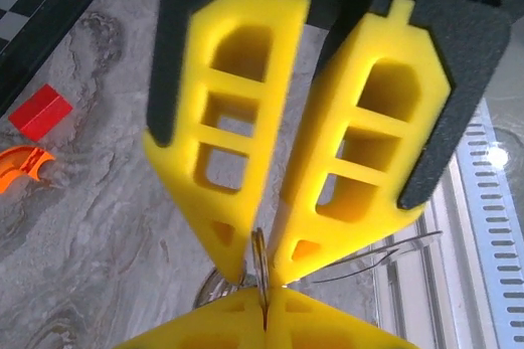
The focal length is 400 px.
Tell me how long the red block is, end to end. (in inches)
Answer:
2.3
